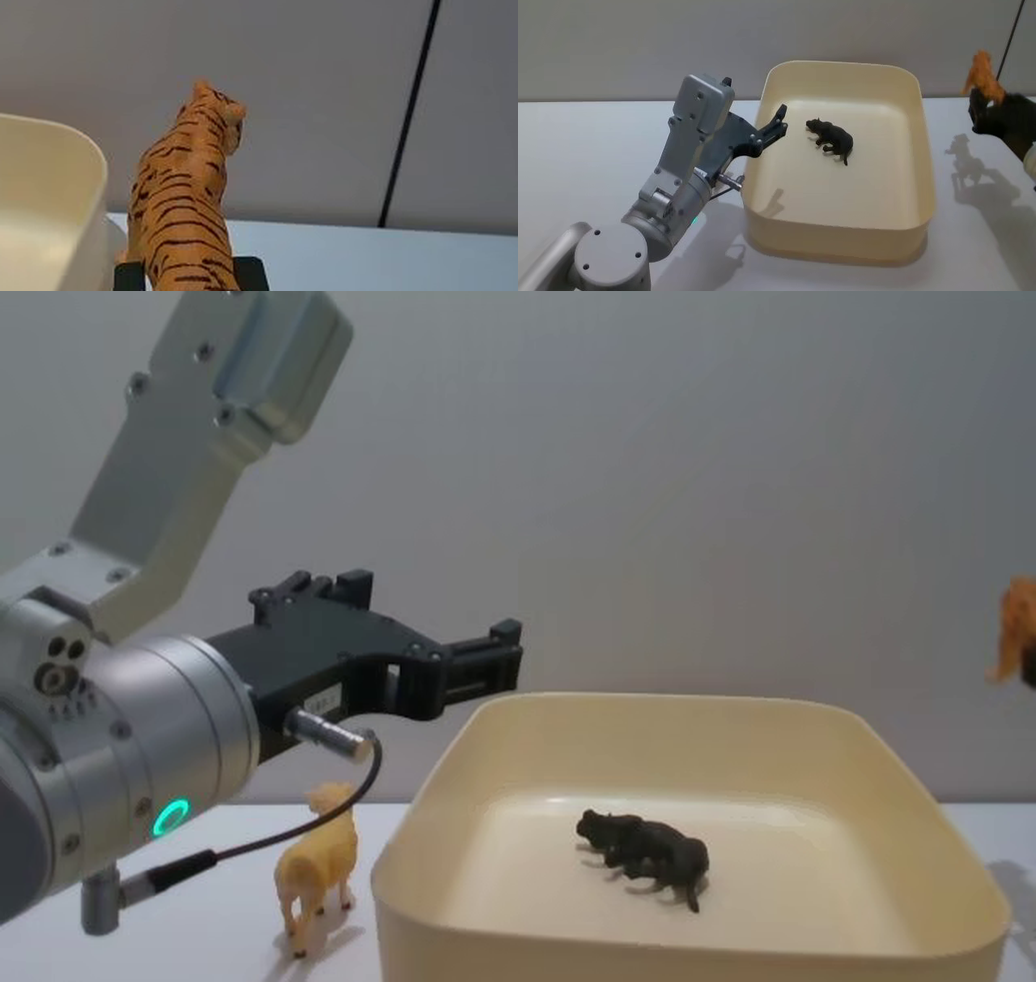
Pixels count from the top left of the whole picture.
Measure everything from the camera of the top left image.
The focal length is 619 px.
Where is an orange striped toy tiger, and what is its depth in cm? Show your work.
Location: (187, 227)
Endpoints: (128, 244), (231, 244)
Size in pixels = 231 - 128 = 103 px
True size: about 2.7 cm
Depth = focal length * true size / size in pixels = 619 * 2.7 / 103 = 16.2 cm
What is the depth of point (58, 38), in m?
0.333
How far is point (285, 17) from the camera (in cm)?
31.1
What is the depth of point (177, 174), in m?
0.164
